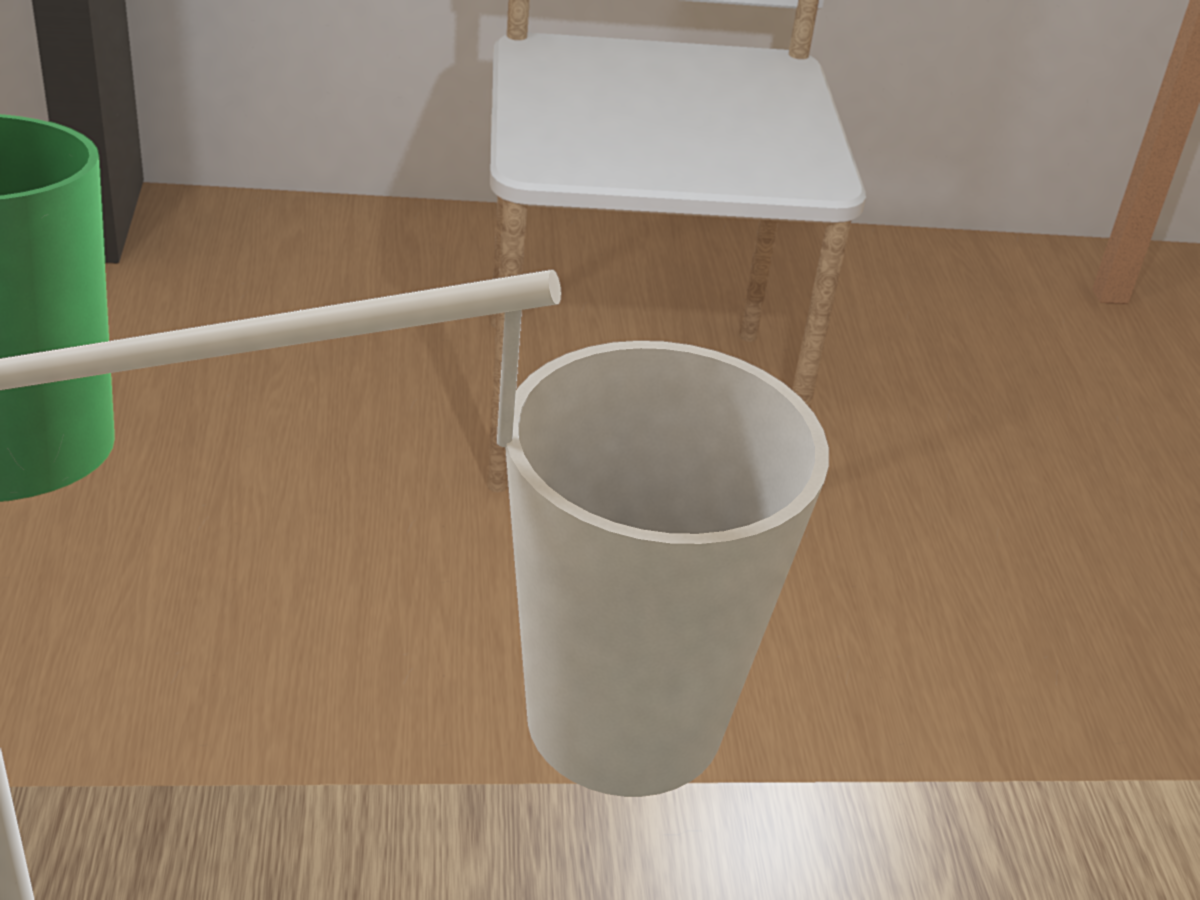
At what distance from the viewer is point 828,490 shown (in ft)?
6.973

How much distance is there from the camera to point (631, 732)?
1.184 ft

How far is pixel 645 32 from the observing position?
247.1 cm

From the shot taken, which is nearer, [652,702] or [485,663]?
[652,702]

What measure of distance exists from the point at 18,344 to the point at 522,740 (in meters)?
1.258

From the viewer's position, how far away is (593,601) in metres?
0.332

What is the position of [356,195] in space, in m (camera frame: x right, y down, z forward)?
(-0.408, -0.426, 2.626)

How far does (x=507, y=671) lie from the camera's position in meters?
1.813

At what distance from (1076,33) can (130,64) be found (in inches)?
58.93

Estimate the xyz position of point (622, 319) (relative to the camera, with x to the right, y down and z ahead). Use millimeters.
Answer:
(35, -200, 2406)

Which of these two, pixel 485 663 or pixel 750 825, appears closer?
pixel 750 825

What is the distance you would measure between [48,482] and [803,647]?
1.413 metres

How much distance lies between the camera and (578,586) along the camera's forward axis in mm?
332

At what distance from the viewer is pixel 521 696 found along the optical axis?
5.855 ft

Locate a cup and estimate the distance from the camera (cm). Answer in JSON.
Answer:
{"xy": [640, 600], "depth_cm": 32.8}

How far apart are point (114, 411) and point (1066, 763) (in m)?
1.299

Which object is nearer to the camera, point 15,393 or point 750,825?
point 15,393

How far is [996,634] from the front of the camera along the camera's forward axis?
193.4 centimetres
